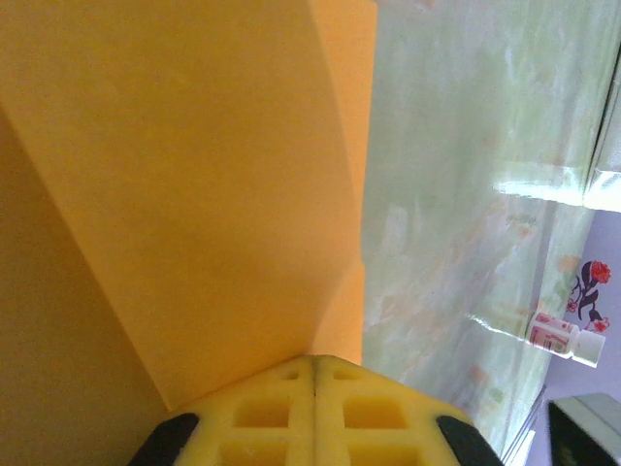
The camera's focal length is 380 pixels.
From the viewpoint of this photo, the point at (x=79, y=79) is 1.8 inches away.
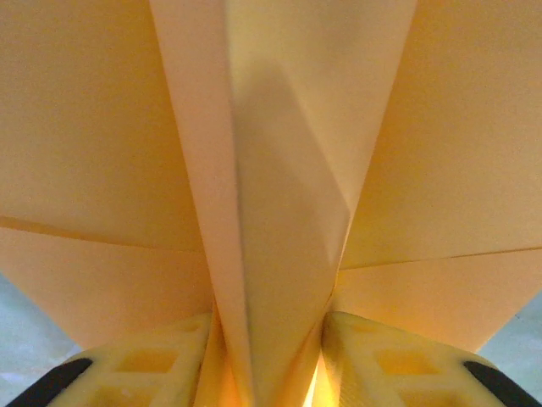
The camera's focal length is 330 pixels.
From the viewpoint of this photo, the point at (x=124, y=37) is 2.6 inches away.
